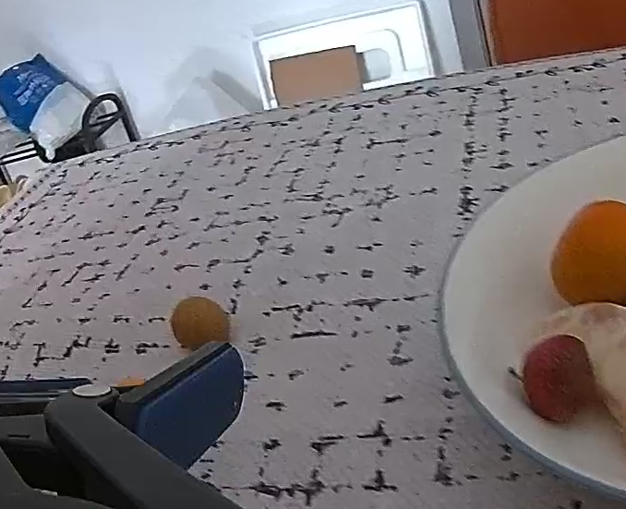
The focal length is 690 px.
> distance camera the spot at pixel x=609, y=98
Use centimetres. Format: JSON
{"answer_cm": 39.3}
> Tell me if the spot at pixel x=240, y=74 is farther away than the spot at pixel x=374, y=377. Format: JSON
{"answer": true}
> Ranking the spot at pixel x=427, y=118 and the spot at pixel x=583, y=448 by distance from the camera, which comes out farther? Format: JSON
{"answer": "spot at pixel x=427, y=118"}
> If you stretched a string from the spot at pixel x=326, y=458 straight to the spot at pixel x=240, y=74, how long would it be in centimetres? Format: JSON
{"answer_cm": 177.2}
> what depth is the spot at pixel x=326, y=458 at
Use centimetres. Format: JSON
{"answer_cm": 23.9}
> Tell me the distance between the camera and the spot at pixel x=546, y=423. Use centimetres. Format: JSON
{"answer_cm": 19.0}
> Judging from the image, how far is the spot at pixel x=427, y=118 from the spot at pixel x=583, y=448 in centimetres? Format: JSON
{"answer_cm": 31.2}
